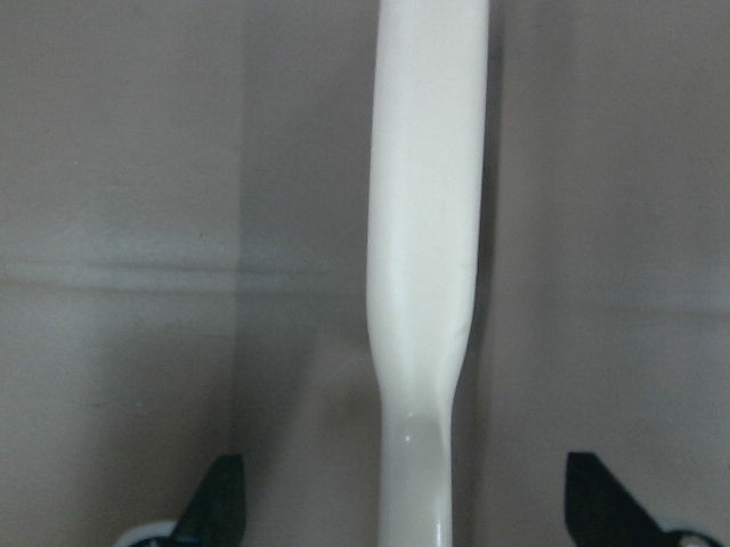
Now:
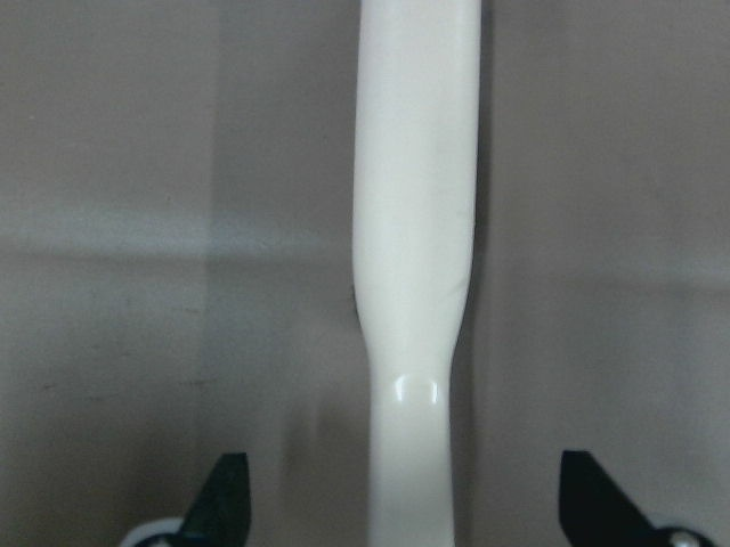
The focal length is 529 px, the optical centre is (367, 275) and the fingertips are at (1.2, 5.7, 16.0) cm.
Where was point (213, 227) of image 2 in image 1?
[242, 261]
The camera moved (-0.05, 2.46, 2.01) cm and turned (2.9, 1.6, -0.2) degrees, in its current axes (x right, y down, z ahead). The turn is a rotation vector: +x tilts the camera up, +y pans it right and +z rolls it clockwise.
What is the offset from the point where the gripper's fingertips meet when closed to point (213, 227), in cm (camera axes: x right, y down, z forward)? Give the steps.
Match in image 1: (242, 261)
Lens distortion: small
With the camera's turn undone = (242, 261) rotated by (-2.9, -1.6, 0.2) degrees = (226, 287)
Parallax in y = 287 − 227 = 60 px
Pixels from centre = 287 − 275 = 12 px
Depth = (focal length × move down − pixels from centre × move ahead) ÷ parallax = (529 × 2.46 − 12 × 2.01) ÷ 60 = (1301.34 − 24.12) ÷ 60 = 1277.22 ÷ 60 = 21.3 cm
Right of the camera = (x − centre x) × depth ÷ focal length = (213 − 367) × 21.3 ÷ 529 = -6.2 cm
Down from the camera = (y − centre y) × depth ÷ focal length = (227 − 275) × 21.3 ÷ 529 = -1.9 cm
From the fingertips = (right, down, depth) − fingertips = (-6.2, -1.9, 21.3) − (1.2, 5.7, 16.0) = (-7.4, -7.6, 5.3) cm
Would the fingertips close on that exact spot? no
